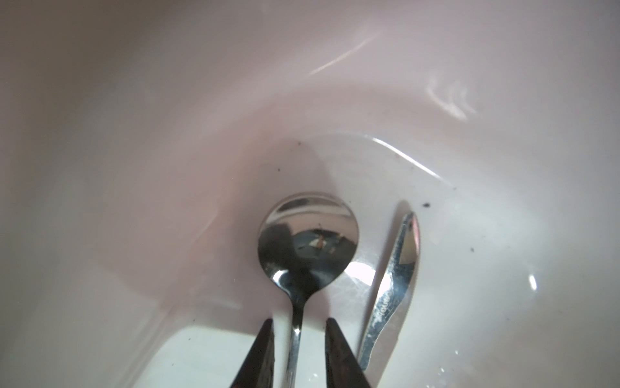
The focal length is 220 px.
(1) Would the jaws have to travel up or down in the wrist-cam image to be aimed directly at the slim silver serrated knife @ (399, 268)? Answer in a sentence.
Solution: Pointing the TCP at the slim silver serrated knife @ (399, 268) means moving it in the image up.
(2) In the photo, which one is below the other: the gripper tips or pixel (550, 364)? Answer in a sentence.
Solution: In the photo, pixel (550, 364) is below the gripper tips.
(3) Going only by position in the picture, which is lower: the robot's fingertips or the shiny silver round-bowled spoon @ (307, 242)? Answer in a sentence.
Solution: The robot's fingertips are lower in the picture.
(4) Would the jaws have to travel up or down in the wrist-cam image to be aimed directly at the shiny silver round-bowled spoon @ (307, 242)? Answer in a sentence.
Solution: Pointing the TCP at the shiny silver round-bowled spoon @ (307, 242) means moving it in the image up.
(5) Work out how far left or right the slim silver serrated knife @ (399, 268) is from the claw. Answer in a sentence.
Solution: Measured left/right from the fingertips, the slim silver serrated knife @ (399, 268) sits 1.6 inches right.
